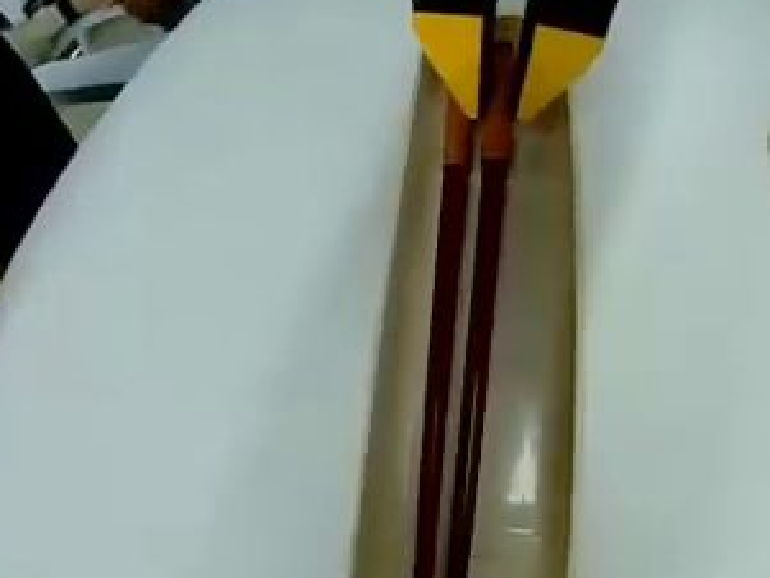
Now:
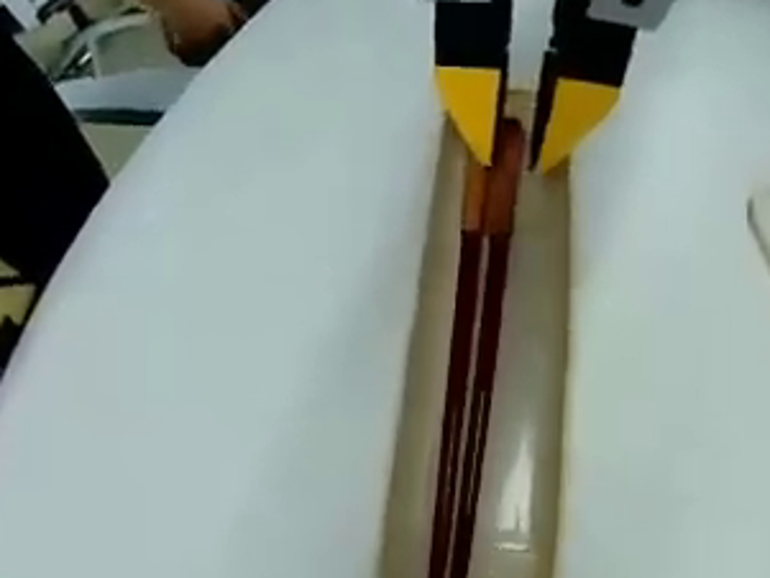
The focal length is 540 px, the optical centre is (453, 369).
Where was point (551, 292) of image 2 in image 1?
[553, 237]
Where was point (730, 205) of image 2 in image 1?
[749, 145]
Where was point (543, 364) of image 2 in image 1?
[547, 317]
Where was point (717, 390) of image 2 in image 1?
[748, 343]
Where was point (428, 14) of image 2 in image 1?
out of view
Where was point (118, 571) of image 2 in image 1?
[86, 569]
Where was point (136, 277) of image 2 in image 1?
[102, 249]
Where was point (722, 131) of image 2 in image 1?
[733, 67]
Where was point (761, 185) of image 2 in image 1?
out of view
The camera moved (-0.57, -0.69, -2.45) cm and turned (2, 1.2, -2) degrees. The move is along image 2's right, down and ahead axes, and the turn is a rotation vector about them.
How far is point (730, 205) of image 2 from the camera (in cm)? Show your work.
Same point in image 1: (749, 145)
Lens distortion: too large to triangulate
Depth by eye ≈ 20.0 cm
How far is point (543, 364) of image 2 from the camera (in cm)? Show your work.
Same point in image 1: (547, 317)
Lens distortion: small
Without the rotation = (547, 317) rotated by (-2, -1.2, 2) degrees = (537, 339)
Parallax in y = 339 − 364 = -25 px
Pixels from centre = 339 − 369 = -30 px
Depth = (focal length × move down − pixels from centre × move ahead) / parallax = (540 × (-0.69) − (-30) × (-2.45)) / (-25) = (-372.6 − 73.5) / (-25) = -446.1 / (-25) = 17.8 cm
